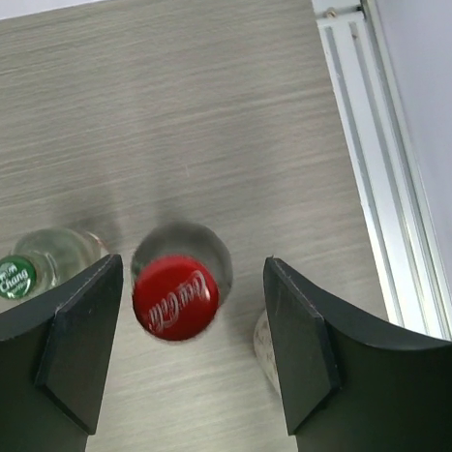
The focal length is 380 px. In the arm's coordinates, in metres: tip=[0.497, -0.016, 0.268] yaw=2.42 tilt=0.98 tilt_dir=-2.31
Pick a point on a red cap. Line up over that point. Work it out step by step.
Red cap: at (174, 291)
Where the gripper would land: (191, 264)
Offset right in the image: about -0.005 m
Offset up in the image: about -0.007 m
Image right, in the arm's axes = (cos(yaw), sin(yaw)) = (cos(2.42), sin(2.42)) = (-0.751, 0.661)
Image up, in the arm's axes = (-sin(yaw), cos(yaw)) = (-0.661, -0.751)
Move = offset right * image right + offset up * image up = -0.005 * (-0.751, 0.661) + (-0.007) * (-0.661, -0.751) = (0.008, 0.002) m
New position = tip + move = (0.497, -0.016) + (0.008, 0.002) = (0.505, -0.014) m
Distance to move = sqrt(0.008^2 + 0.002^2) = 0.008 m
Already lined up (within 0.02 m)? 0.008 < 0.02, so yes
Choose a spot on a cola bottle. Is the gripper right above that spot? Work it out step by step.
Cola bottle: at (181, 263)
Where the gripper would land: (191, 264)
Offset right in the image: about -0.003 m
Offset up in the image: about 0.001 m
Image right, in the arm's axes = (cos(yaw), sin(yaw)) = (cos(2.42), sin(2.42)) = (-0.751, 0.661)
Image up, in the arm's axes = (-sin(yaw), cos(yaw)) = (-0.661, -0.751)
Move = offset right * image right + offset up * image up = -0.003 * (-0.751, 0.661) + 0.001 * (-0.661, -0.751) = (0.002, -0.003) m
New position = tip + move = (0.497, -0.016) + (0.002, -0.003) = (0.499, -0.019) m
Distance to move = sqrt(0.002^2 + (-0.003)^2) = 0.004 m
Lined up (within 0.02 m)? 0.004 < 0.02, so yes
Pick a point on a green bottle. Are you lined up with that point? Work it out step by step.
Green bottle: at (49, 256)
Where the gripper would land: (191, 264)
Offset right in the image: about -0.095 m
Offset up in the image: about 0.004 m
Image right, in the arm's axes = (cos(yaw), sin(yaw)) = (cos(2.42), sin(2.42)) = (-0.751, 0.661)
Image up, in the arm's axes = (-sin(yaw), cos(yaw)) = (-0.661, -0.751)
Move = offset right * image right + offset up * image up = -0.095 * (-0.751, 0.661) + 0.004 * (-0.661, -0.751) = (0.069, -0.066) m
New position = tip + move = (0.497, -0.016) + (0.069, -0.066) = (0.566, -0.082) m
Distance to move = sqrt(0.069^2 + (-0.066)^2) = 0.095 m
Lined up (within 0.02 m)? 0.095 >= 0.02, so no
